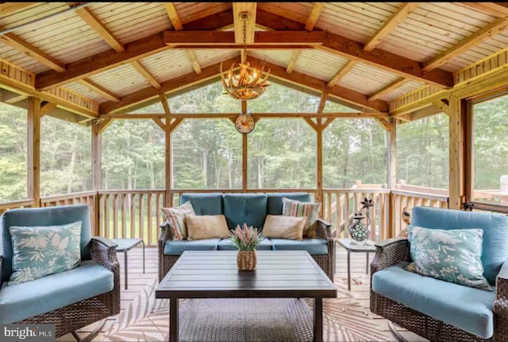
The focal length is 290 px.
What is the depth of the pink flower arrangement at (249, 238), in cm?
243.6
